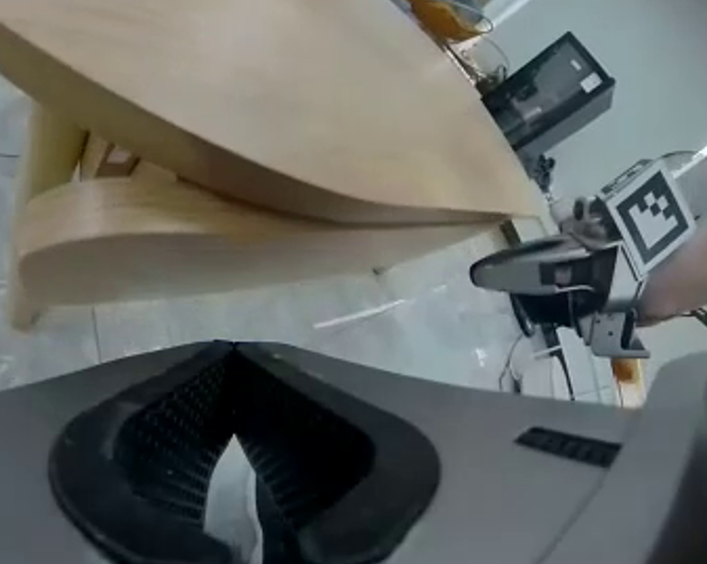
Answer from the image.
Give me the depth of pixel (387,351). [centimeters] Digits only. 94.5
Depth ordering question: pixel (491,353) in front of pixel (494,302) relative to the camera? yes
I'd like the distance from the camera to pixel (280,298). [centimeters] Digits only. 68.8
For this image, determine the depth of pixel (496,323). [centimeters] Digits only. 173.8
